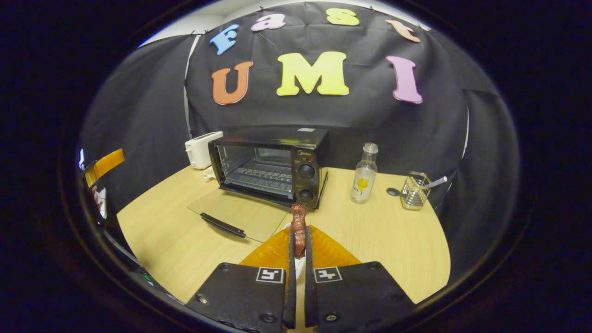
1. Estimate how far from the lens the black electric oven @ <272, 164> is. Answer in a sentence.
The estimated depth of the black electric oven @ <272, 164> from the camera is 596 millimeters.
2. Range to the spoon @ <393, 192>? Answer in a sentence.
From where the picture was taken, the spoon @ <393, 192> is about 464 millimeters away.
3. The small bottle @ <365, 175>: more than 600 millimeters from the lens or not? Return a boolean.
false
